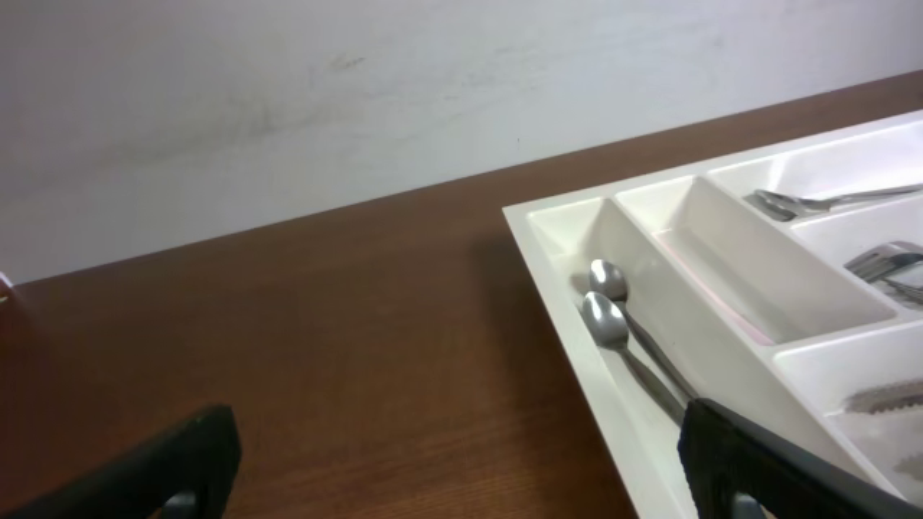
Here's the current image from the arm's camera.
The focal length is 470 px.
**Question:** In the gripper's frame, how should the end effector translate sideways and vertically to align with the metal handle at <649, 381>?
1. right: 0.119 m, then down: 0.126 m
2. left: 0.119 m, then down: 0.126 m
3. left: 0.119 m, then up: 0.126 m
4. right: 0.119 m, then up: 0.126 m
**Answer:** 1. right: 0.119 m, then down: 0.126 m

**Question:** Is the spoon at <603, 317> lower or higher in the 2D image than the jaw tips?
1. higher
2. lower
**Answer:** 1. higher

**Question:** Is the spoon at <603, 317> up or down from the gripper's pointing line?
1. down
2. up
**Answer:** 1. down

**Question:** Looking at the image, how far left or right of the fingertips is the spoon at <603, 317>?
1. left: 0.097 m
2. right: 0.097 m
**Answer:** 2. right: 0.097 m

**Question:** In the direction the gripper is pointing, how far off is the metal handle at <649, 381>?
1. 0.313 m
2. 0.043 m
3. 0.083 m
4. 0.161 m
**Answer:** 4. 0.161 m

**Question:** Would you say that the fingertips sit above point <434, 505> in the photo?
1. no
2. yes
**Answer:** 2. yes

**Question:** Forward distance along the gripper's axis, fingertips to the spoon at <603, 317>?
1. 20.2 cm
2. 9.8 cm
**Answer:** 1. 20.2 cm

